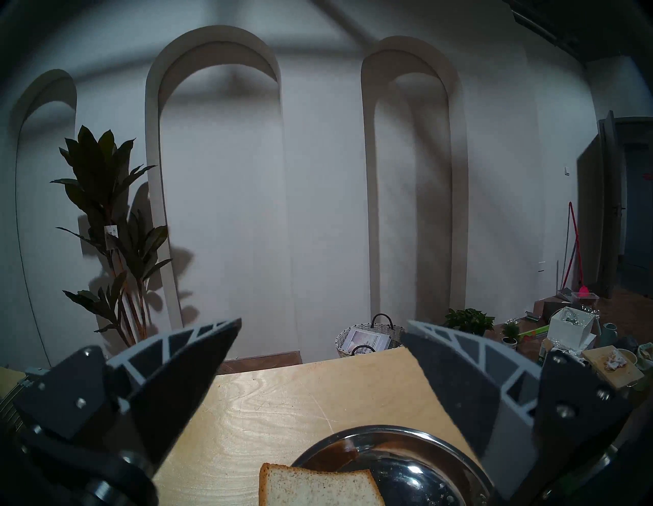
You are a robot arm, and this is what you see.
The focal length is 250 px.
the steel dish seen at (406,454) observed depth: 23.8 centimetres.
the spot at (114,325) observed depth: 117.4 centimetres.
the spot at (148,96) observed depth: 124.3 centimetres.
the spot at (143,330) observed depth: 132.8 centimetres.
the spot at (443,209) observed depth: 189.7 centimetres.
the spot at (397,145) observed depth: 175.1 centimetres.
